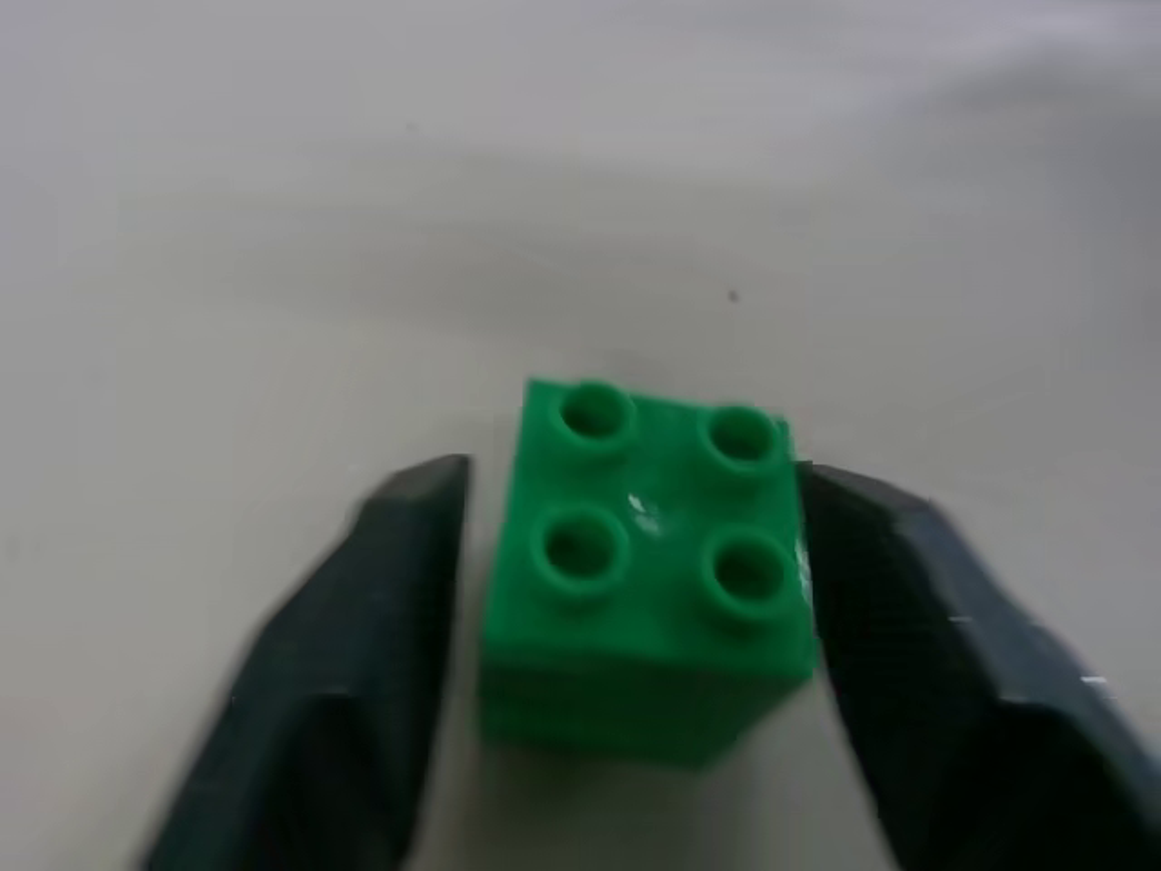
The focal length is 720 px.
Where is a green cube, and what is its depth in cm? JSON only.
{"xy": [650, 626], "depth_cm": 7.3}
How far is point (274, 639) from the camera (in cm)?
6.7
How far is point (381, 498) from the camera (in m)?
0.088
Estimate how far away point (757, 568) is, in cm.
7.7
